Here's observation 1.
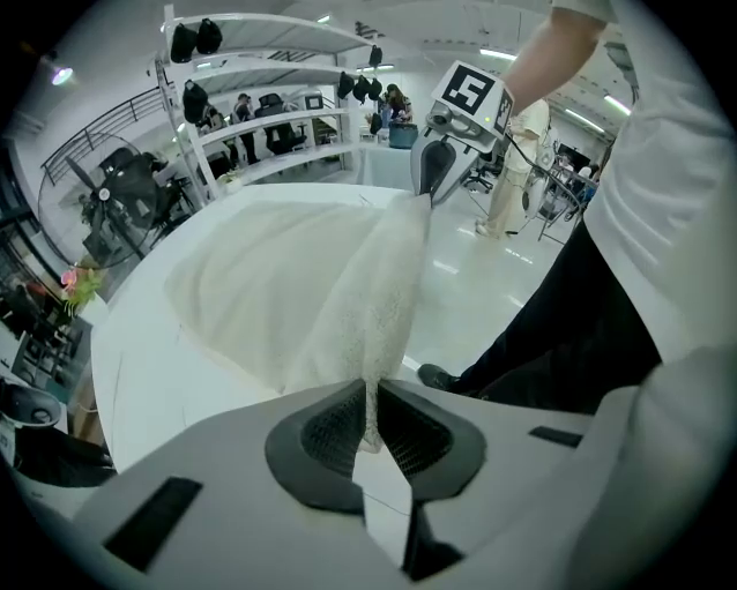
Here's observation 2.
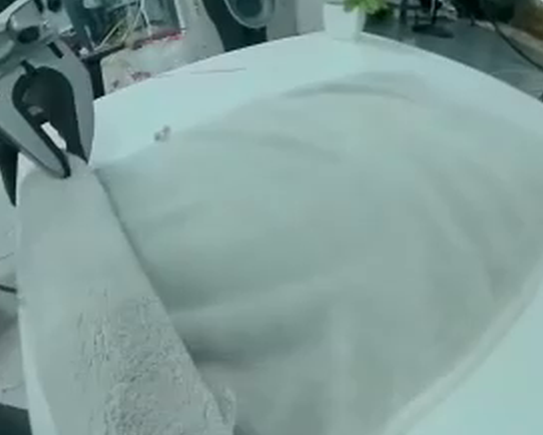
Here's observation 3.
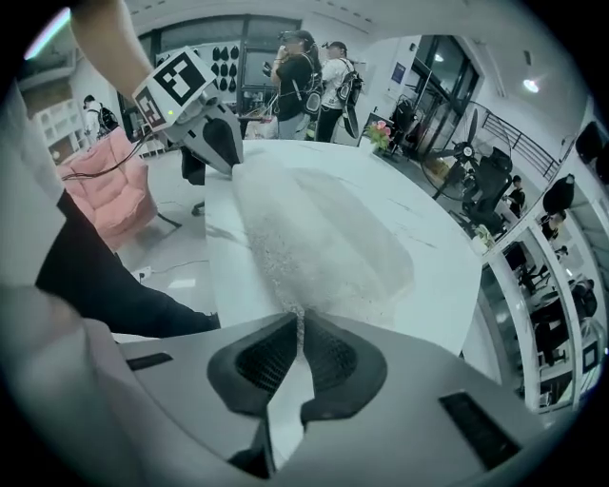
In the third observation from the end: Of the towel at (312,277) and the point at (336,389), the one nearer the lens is the point at (336,389).
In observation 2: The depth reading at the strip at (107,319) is 12.8 centimetres.
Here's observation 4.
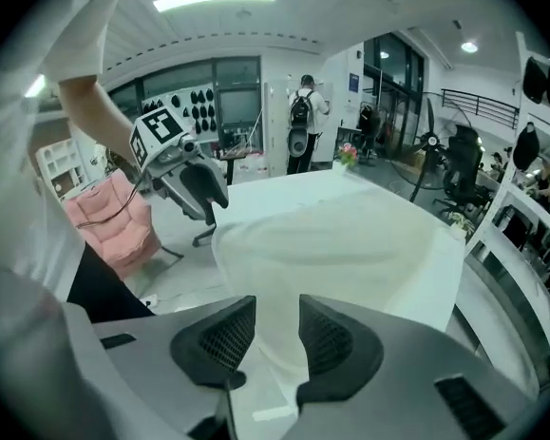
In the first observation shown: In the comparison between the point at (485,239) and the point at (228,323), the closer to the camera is the point at (228,323).
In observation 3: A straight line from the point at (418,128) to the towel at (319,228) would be 481.1 centimetres long.
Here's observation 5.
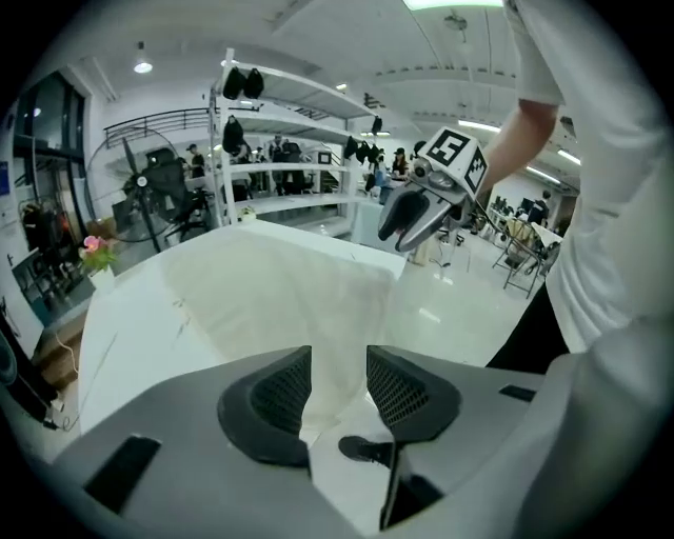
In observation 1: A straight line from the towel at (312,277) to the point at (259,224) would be 21.6 centimetres long.
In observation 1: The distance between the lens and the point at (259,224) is 30.2 centimetres.
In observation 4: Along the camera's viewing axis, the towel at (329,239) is 30.1 centimetres out.
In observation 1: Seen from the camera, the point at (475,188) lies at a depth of 245.5 centimetres.
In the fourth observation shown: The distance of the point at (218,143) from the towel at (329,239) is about 328.7 centimetres.
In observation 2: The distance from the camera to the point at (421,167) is 26.4 centimetres.
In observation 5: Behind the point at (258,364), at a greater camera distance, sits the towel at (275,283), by 23.4 centimetres.
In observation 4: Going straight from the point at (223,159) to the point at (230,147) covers 203.9 centimetres.
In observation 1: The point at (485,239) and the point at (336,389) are 206.1 centimetres apart.
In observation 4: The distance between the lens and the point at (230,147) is 288.9 centimetres.
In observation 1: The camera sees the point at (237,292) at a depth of 19.3 centimetres.
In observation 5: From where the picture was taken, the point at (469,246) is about 271.4 centimetres away.
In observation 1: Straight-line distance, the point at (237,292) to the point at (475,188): 353.4 centimetres.
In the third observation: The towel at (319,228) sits 18.3 centimetres from the camera.
